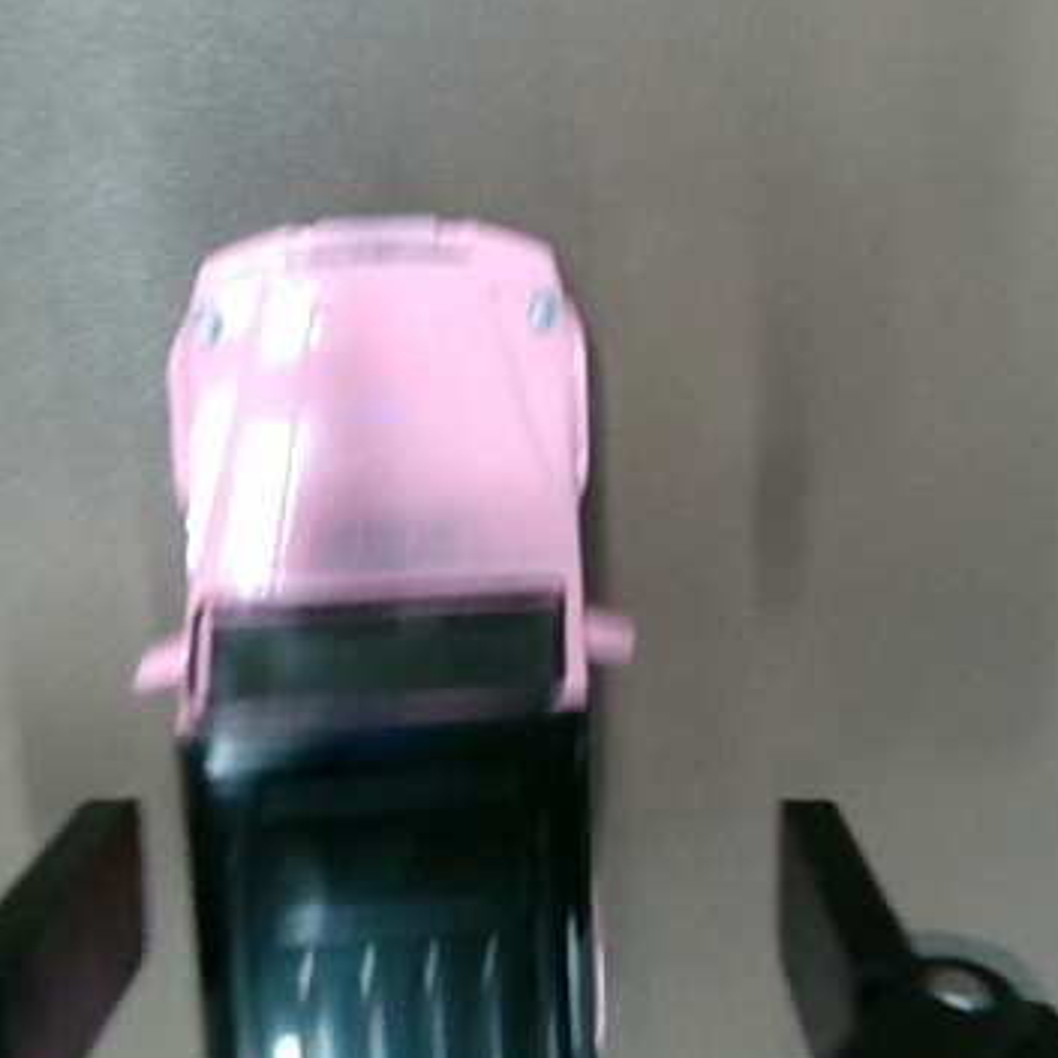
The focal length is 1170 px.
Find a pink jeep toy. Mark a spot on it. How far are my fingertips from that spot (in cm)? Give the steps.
Where the fingertips would meet: pixel (462, 829), depth: about 16.4 cm
Pink jeep toy: pixel (377, 662), depth: about 13.4 cm
Forward = object depth - fingertip depth = 13.4 - 16.4 = -3.0 cm
Right of the fingertips: about -0.8 cm
Down from the fingertips: about -3.1 cm
Straight-line distance = sqrt(forward^2 + right^2 + down^2) = sqrt((-3.0)^2 + (-0.8)^2 + (-3.1)^2) = 4.4 cm
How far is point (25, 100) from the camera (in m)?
0.152
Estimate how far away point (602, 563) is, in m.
0.165
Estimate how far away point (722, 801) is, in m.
0.173
